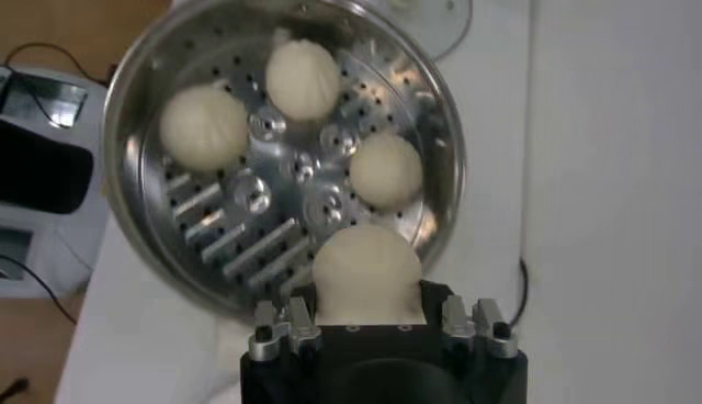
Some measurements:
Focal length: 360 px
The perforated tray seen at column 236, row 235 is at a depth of 33.9cm.
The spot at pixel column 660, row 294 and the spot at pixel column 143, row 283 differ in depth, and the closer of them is the spot at pixel column 143, row 283.
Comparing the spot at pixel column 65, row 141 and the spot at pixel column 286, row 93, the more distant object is the spot at pixel column 65, row 141.
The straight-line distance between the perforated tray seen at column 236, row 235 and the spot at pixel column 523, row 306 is 43.7cm.
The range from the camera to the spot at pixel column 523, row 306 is 54.2cm.
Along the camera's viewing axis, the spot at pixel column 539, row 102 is 62.5cm out.
